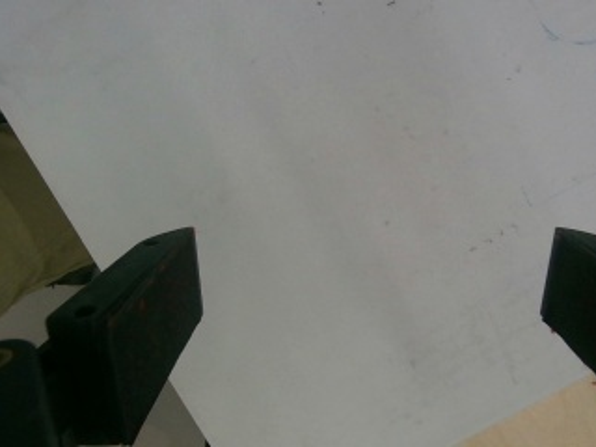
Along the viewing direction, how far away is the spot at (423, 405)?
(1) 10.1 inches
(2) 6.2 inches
1

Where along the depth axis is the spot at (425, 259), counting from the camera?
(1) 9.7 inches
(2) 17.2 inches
1

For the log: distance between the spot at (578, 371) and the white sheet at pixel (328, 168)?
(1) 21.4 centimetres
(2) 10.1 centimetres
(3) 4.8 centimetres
1

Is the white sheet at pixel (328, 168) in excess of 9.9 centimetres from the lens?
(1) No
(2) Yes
2

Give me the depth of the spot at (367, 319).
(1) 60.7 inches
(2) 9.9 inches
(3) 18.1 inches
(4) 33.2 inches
2

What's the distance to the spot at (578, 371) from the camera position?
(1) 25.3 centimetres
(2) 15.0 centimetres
1

